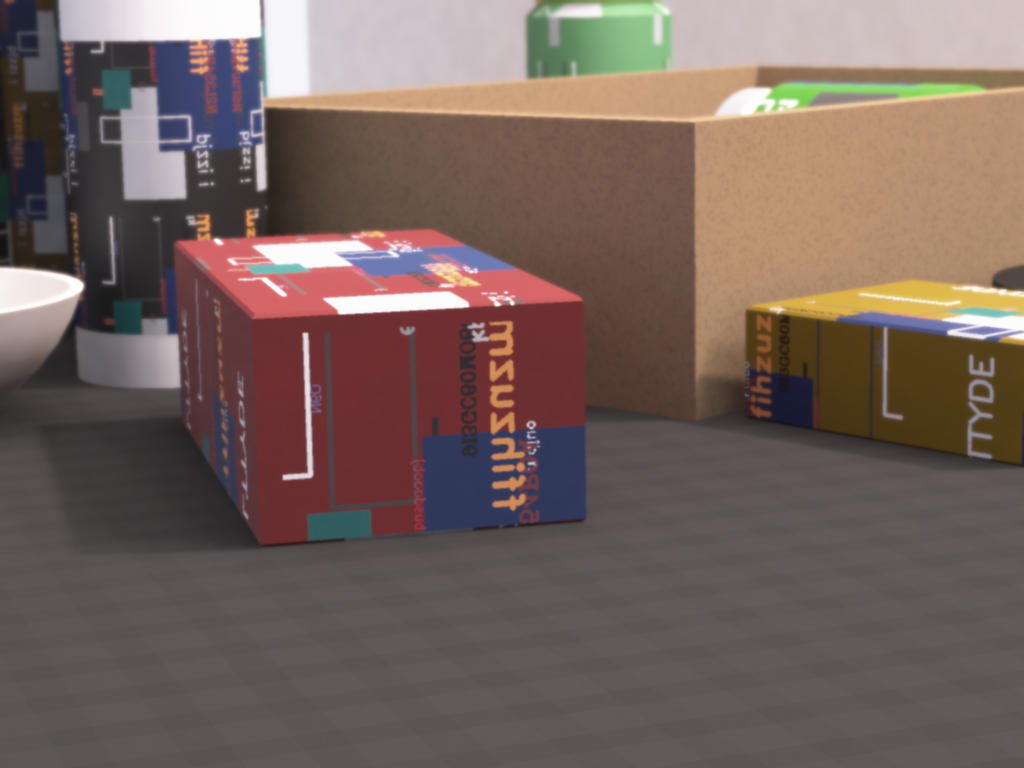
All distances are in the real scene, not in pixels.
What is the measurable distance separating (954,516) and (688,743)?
0.151 m

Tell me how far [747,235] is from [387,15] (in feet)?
16.799

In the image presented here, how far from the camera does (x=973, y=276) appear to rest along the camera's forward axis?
660 mm

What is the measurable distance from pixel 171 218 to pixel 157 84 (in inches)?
1.44

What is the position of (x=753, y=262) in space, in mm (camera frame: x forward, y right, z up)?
(577, 62, 31)

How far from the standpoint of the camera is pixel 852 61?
14.238 feet

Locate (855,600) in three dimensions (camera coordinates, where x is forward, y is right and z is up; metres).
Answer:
(0.400, 0.061, -0.039)

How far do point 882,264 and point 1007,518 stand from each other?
17.5 centimetres

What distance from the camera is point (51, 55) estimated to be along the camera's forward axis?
0.749 m

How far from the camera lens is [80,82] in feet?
2.028

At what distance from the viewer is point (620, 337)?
22.77 inches

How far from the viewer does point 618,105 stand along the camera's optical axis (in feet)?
2.716

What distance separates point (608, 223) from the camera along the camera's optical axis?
57.6 centimetres

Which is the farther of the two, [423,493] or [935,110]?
[935,110]

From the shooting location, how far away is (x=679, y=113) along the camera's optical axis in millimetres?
856

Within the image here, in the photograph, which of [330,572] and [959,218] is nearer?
[330,572]
